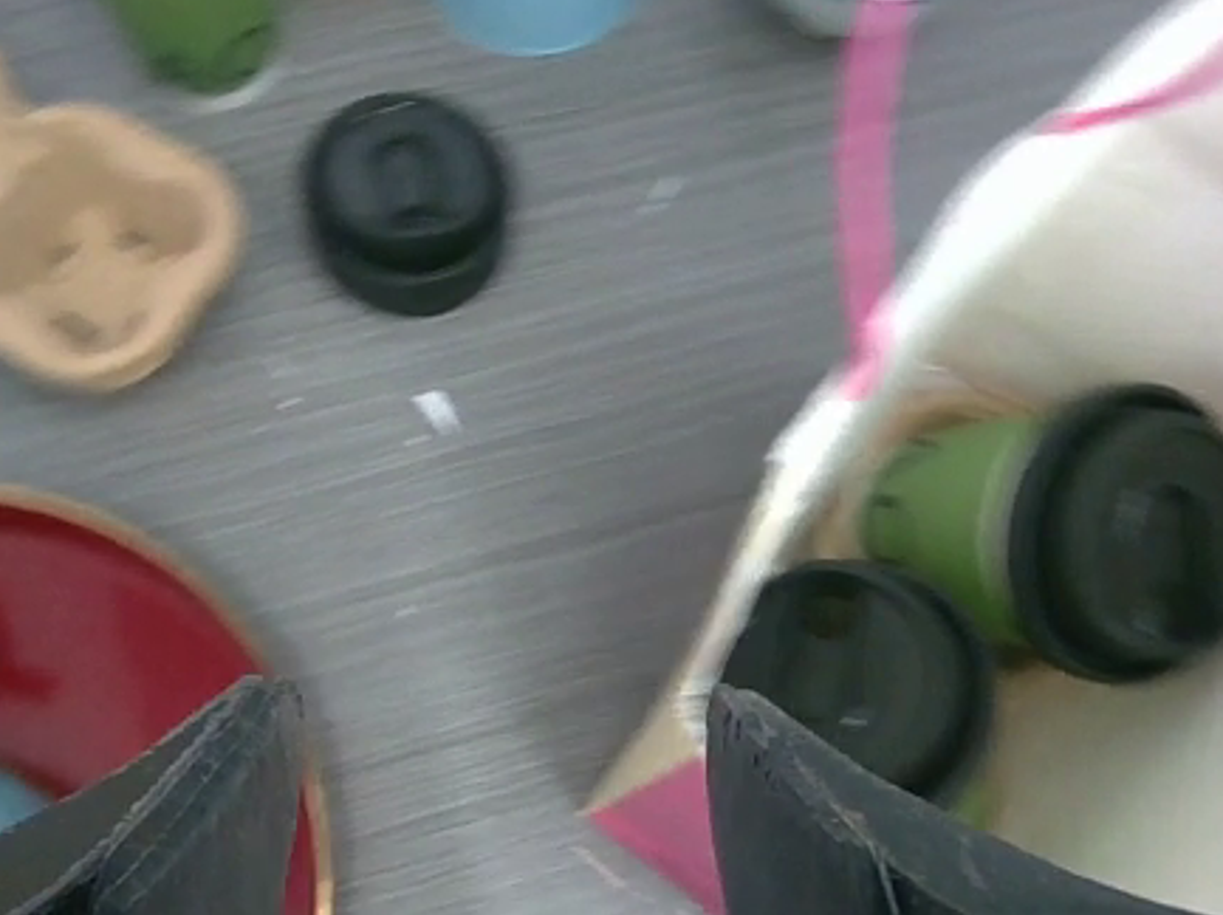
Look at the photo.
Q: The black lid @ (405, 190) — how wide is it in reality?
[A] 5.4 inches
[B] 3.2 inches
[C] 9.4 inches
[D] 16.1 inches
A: B
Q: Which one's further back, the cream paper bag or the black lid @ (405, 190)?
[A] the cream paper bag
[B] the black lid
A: B
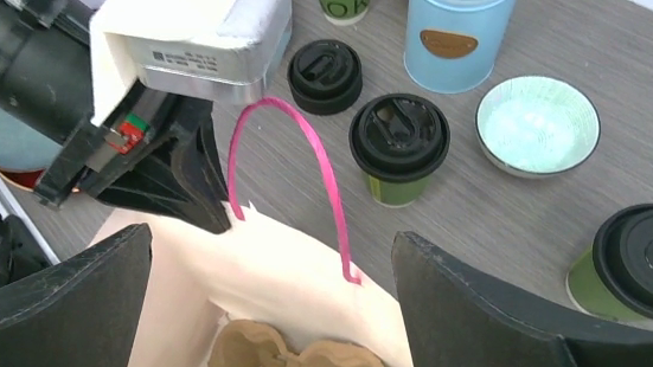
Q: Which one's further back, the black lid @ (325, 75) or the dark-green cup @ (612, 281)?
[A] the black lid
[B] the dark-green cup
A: A
